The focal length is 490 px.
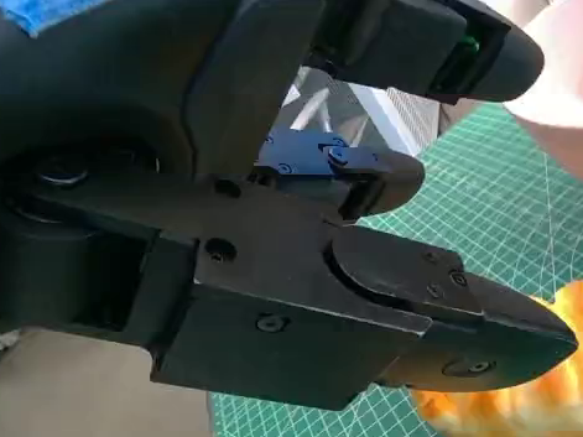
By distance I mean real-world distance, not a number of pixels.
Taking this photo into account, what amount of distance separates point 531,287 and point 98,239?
0.846 ft

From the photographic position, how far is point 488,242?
0.310 meters

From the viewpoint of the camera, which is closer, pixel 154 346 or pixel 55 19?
pixel 55 19

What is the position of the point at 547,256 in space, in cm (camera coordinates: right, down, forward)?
(14.7, 2.2, 27.1)

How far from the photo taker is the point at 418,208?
389 mm

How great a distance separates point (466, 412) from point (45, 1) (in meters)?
0.210

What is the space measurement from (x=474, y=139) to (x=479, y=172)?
55 millimetres

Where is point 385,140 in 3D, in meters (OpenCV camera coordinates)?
(0.315, -0.261, 1.608)

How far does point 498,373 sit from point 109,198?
0.075 meters

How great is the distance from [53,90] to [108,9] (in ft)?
0.035

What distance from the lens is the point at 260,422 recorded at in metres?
0.316

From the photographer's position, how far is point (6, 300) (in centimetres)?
6.3

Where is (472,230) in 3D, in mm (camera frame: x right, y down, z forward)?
(125, 9, 328)

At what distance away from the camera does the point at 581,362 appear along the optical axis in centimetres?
17.7

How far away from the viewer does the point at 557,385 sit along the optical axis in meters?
0.177

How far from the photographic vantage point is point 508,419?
0.626ft

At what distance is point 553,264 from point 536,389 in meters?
0.106

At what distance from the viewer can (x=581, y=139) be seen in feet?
0.630

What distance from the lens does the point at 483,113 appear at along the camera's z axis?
441 millimetres
